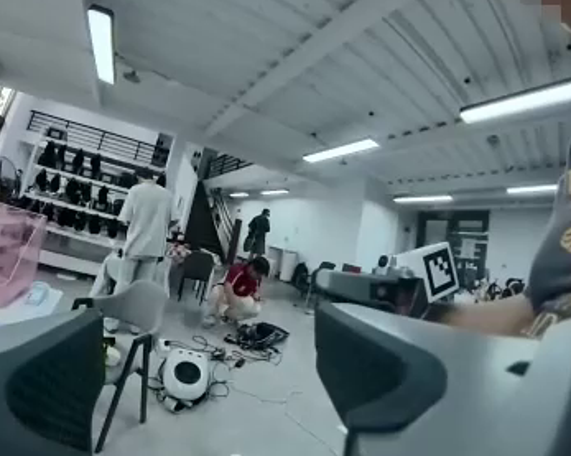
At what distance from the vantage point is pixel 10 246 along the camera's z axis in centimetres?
52.5

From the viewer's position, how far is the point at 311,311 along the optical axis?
469.0 cm

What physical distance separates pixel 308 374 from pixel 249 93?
3077 millimetres

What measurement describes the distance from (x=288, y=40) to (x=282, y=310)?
3.946m

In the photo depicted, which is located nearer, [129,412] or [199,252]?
[129,412]

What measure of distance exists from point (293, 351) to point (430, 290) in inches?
110.71

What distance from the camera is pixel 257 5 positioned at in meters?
1.442

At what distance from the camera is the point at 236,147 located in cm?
432.5

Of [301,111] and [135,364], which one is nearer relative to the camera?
[135,364]

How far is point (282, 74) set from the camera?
6.993 ft

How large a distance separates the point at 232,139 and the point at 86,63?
8.956 feet

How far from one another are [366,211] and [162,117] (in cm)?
431.9

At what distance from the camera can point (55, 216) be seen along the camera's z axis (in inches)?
92.18

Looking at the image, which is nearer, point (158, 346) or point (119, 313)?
point (119, 313)

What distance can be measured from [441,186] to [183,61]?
5.005 metres

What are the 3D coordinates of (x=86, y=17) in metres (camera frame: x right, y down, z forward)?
(-1.515, -1.727, 1.132)

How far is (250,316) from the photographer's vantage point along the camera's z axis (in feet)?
9.564

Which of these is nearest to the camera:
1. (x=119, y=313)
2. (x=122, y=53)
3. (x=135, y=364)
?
(x=135, y=364)

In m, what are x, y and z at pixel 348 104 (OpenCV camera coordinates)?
(0.786, -1.403, 2.748)

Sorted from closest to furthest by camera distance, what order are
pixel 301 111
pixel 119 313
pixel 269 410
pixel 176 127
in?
pixel 119 313 < pixel 269 410 < pixel 301 111 < pixel 176 127

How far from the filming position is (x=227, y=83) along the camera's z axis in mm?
2529

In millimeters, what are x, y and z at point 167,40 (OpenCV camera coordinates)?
(-1047, -1817, 1779)

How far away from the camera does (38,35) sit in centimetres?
132.6
